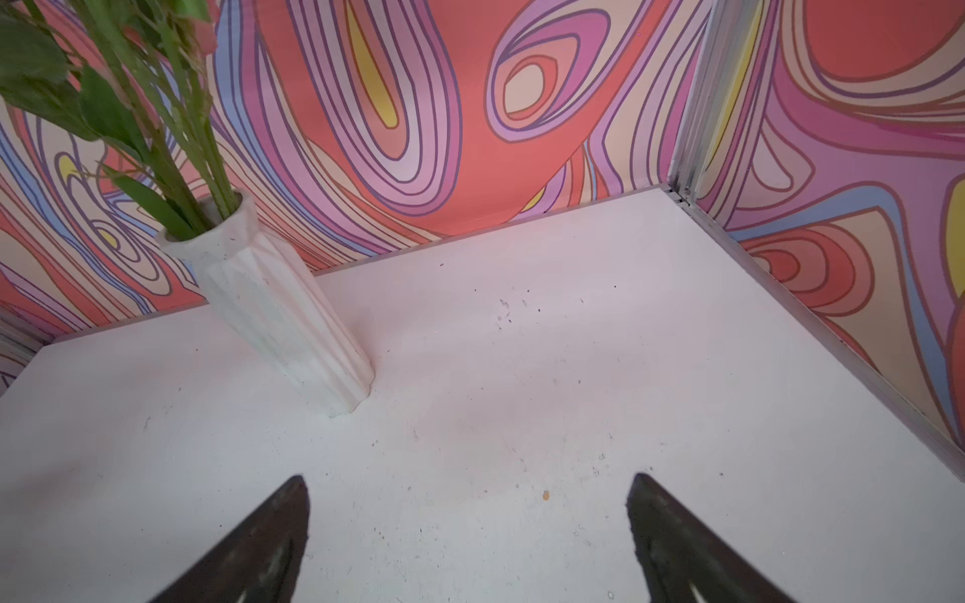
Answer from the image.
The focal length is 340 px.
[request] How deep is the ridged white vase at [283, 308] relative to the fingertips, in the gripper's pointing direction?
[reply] 0.194 m.
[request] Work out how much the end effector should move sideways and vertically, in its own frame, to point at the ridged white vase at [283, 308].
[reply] Left by 0.160 m / down by 0.048 m.
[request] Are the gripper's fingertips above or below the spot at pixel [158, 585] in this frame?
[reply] Above.
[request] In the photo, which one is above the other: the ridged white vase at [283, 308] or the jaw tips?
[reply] The ridged white vase at [283, 308].
